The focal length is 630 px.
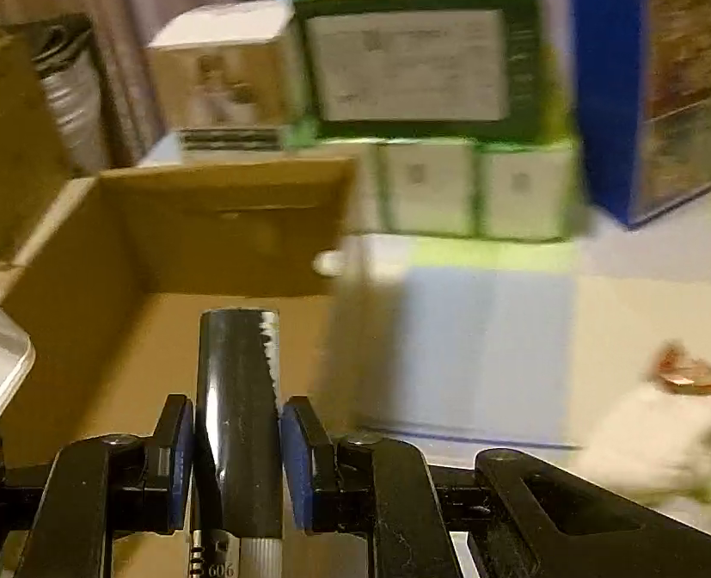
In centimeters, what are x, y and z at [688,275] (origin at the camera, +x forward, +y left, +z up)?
(50.6, -29.1, 0.8)

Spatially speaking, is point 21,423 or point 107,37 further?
point 107,37

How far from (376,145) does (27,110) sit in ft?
3.592

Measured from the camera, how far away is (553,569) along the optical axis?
6.4 cm

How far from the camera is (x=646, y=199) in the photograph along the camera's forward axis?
0.545 metres

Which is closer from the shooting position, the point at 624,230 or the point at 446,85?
the point at 446,85

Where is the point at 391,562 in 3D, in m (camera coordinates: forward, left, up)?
(0.068, -0.005, -0.030)

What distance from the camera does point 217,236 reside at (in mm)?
509

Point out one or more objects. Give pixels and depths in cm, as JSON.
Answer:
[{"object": "carton", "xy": [101, 265], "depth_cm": 48.8}, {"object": "checked tablecloth", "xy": [497, 325], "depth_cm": 49.4}, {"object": "white cloth", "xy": [660, 437], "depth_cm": 34.4}]

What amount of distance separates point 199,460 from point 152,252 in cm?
43.2

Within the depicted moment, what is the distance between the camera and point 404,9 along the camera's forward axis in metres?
0.461

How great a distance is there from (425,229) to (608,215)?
18.1cm

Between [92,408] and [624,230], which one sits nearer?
[92,408]

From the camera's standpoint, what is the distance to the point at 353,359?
1.358ft

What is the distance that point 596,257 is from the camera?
539mm

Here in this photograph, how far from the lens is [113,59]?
1.584 metres

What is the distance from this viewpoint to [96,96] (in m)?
1.559

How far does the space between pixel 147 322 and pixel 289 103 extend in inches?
9.32
